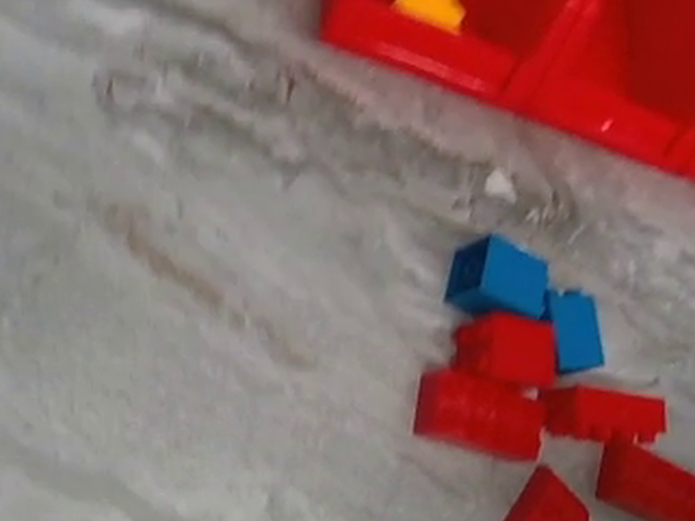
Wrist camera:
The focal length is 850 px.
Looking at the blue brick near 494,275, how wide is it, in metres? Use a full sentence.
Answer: A grasp on the blue brick near 494,275 requires a jaw opening of about 0.049 m.
